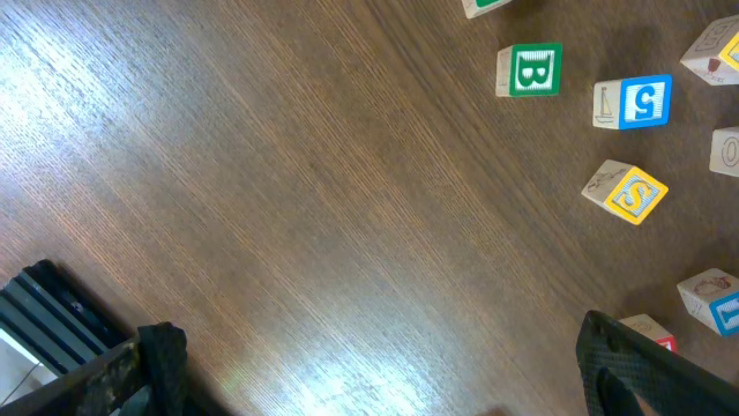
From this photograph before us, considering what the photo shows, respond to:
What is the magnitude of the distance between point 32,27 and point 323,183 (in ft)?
0.76

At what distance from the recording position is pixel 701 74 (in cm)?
24.6

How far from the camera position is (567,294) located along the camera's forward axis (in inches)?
11.76

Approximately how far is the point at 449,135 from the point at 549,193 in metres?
0.09

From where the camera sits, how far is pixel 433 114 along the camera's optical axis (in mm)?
266

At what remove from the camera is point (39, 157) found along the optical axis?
0.29 metres

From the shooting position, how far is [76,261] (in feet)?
1.02

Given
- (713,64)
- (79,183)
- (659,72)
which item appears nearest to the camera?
(713,64)

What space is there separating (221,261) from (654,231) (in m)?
0.34

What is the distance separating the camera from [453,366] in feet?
1.06

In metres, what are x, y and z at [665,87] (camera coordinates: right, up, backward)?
(0.180, 0.074, -0.226)

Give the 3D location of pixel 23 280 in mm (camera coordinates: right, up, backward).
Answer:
(-276, -57, -296)

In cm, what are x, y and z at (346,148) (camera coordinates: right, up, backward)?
(-1.7, 4.4, -27.5)

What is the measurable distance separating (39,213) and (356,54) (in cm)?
28.4

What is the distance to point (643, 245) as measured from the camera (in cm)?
28.5

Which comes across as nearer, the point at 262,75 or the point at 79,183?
the point at 262,75

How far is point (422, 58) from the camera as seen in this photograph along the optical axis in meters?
0.26

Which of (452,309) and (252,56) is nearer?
(252,56)

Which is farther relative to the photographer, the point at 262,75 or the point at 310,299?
the point at 310,299

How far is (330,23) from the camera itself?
253 mm

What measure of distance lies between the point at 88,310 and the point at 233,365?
13.0cm

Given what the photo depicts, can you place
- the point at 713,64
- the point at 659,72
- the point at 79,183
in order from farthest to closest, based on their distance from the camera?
the point at 79,183
the point at 659,72
the point at 713,64

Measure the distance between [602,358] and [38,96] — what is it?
1.222 feet
